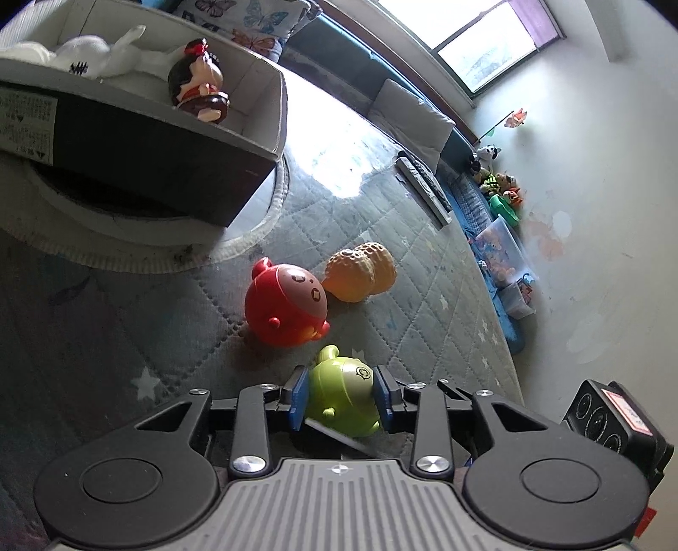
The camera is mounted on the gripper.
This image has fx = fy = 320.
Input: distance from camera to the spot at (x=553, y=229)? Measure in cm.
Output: Roughly 176.6 centimetres.
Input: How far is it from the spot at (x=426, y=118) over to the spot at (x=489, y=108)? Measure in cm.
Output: I'd say 118.8 centimetres.
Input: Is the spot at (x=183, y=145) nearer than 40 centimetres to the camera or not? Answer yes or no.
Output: yes
